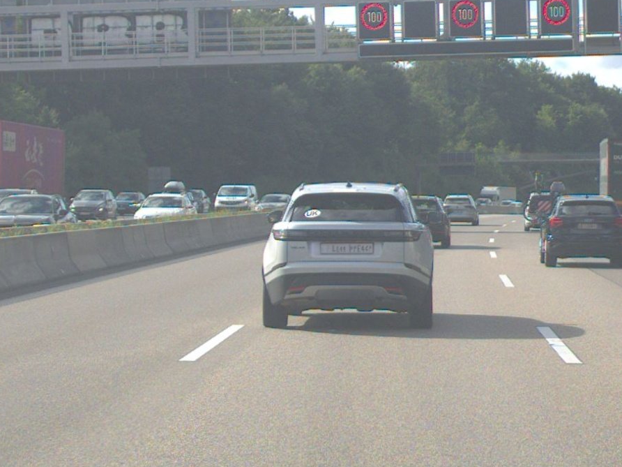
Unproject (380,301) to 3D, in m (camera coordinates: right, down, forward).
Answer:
(0.72, 0.70, 24.84)

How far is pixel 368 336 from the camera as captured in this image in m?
25.4

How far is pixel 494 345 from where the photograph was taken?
24065 mm

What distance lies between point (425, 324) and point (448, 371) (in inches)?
280

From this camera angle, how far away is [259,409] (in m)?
17.0

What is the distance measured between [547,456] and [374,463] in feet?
3.57

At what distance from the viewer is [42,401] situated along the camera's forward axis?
57.5 feet

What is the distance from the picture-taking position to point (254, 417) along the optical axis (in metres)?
16.3

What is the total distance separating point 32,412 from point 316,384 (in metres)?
3.22

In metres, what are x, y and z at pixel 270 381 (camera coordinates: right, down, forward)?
(-0.33, 1.19, 19.31)

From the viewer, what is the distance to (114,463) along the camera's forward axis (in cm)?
1366

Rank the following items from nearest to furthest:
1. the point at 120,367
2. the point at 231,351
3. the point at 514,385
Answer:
the point at 514,385, the point at 120,367, the point at 231,351

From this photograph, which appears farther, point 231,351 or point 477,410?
point 231,351

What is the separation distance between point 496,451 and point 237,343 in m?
10.1

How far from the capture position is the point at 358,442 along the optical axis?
48.4 ft

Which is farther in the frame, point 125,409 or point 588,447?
point 125,409

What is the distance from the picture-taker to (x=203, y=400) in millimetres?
17608

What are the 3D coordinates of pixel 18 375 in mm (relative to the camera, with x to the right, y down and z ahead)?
(-2405, 1159, 19775)

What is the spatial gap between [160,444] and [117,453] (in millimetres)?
469

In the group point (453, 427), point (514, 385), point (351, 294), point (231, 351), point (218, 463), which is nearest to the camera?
point (218, 463)

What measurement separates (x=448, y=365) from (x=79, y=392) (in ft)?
14.2

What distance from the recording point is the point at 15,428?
15.5 metres

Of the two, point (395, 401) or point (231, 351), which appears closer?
point (395, 401)
